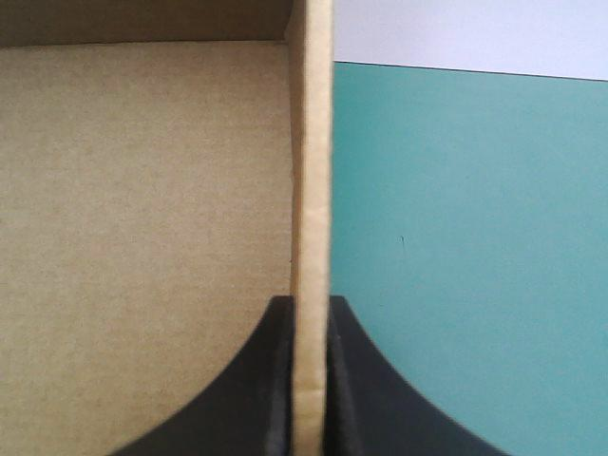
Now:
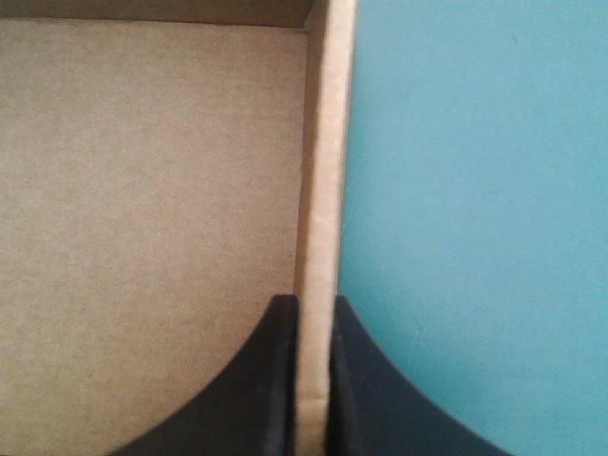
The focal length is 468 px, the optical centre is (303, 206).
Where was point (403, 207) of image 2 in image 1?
hidden
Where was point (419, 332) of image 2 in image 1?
hidden
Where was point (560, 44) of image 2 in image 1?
[419, 244]
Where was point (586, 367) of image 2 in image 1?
hidden
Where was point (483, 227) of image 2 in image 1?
[370, 320]
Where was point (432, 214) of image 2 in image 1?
hidden
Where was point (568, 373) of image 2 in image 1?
hidden
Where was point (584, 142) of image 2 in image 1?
[422, 289]
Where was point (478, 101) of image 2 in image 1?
[378, 264]
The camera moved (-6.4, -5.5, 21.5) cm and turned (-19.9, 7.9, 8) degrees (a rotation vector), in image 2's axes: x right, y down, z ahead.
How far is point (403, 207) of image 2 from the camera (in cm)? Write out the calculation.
In image 1: hidden, so can't triangulate
Estimated depth ~ 18.0 cm
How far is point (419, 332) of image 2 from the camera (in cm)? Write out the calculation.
In image 1: hidden, so can't triangulate
Estimated depth ~ 17.1 cm
